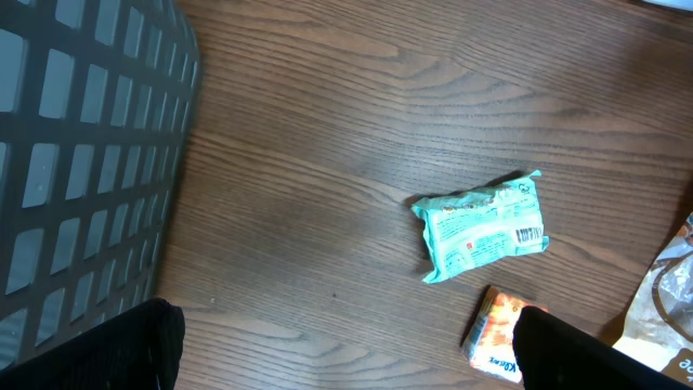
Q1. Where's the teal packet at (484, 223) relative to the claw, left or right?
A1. Right.

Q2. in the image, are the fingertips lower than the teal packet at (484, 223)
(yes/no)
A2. Yes.

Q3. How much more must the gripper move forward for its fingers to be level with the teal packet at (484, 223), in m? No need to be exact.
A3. 0.20 metres.

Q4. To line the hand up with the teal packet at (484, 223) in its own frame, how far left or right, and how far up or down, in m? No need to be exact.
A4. 0.12 metres to the right, then 0.09 metres down.

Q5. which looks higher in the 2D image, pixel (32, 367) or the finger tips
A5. The finger tips.

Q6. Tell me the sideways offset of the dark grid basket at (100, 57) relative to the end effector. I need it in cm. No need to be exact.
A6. 11 centimetres to the left.

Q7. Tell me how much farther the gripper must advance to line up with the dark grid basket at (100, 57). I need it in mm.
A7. 97 millimetres.

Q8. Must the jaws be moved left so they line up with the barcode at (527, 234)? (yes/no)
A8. No.

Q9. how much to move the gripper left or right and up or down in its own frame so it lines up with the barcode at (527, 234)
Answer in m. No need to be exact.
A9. 0.16 metres to the right, then 0.10 metres down.

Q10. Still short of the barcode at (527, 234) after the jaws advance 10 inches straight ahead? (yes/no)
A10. No.

